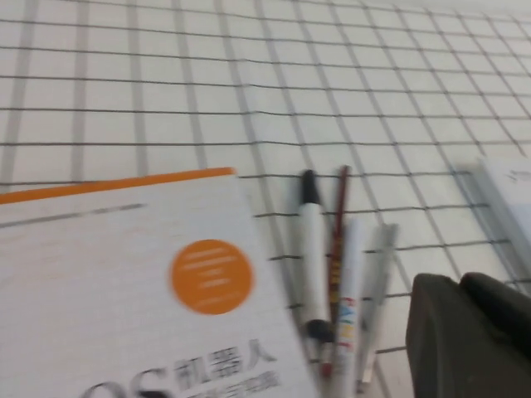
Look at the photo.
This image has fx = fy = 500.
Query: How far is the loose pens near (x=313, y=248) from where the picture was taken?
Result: 36.5 centimeters.
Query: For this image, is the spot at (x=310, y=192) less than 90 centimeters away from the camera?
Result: Yes.
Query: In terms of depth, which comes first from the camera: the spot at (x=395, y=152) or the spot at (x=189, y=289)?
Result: The spot at (x=189, y=289).
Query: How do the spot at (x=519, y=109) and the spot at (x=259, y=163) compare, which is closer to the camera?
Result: The spot at (x=259, y=163).
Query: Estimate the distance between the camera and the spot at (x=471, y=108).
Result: 54.8 centimeters.
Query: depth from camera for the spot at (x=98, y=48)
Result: 47.6 centimeters.
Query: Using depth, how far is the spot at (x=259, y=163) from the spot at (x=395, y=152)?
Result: 13.9 centimeters.
